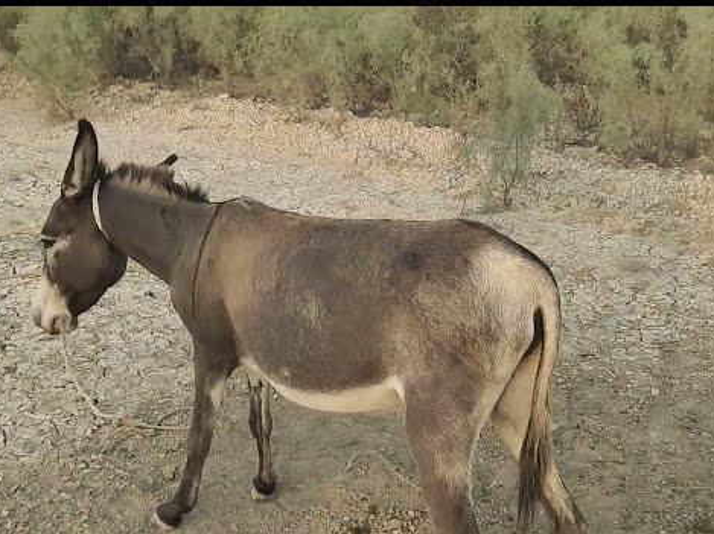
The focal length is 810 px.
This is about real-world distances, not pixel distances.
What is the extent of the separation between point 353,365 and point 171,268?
117 cm

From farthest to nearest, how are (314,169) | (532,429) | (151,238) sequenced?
1. (314,169)
2. (151,238)
3. (532,429)

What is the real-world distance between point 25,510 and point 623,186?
6512 millimetres

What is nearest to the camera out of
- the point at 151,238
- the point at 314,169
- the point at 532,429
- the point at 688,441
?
the point at 532,429

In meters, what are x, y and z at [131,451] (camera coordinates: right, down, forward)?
(-1.33, 1.09, 4.76)

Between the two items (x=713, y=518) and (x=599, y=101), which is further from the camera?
(x=599, y=101)

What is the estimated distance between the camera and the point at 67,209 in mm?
4001

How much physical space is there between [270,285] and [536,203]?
5177 millimetres

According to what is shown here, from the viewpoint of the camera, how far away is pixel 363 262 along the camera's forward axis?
3341mm

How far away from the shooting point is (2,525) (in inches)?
163

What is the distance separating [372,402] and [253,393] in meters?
1.04

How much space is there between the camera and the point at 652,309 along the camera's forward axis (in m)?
6.29

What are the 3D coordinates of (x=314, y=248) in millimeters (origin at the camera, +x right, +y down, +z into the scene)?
(-184, -79, 3498)

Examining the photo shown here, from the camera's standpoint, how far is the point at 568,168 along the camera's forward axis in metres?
8.94

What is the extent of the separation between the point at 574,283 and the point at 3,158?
6.50m

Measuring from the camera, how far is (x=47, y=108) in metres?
10.5

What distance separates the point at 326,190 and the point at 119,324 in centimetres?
305

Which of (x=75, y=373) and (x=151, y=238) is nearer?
(x=151, y=238)

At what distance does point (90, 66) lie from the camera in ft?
37.5

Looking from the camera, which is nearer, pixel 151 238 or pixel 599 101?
pixel 151 238

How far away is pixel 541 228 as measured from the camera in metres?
7.64

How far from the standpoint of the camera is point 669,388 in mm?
5353

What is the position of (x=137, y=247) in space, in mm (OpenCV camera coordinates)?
(-1071, -96, 3964)
